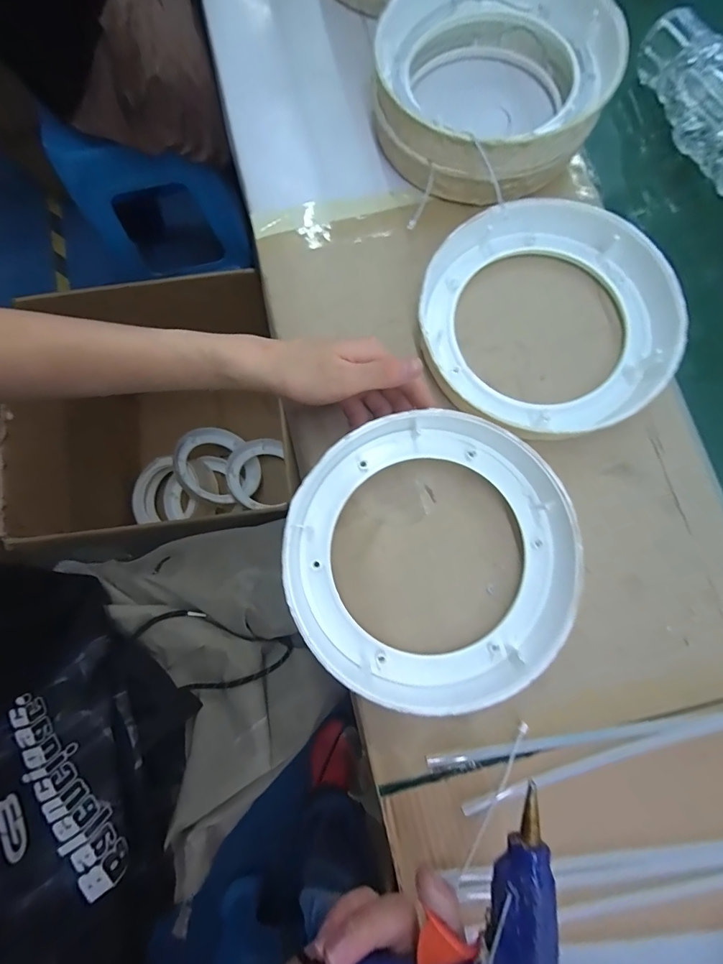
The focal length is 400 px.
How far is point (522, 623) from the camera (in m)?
0.282
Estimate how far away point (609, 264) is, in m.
0.331
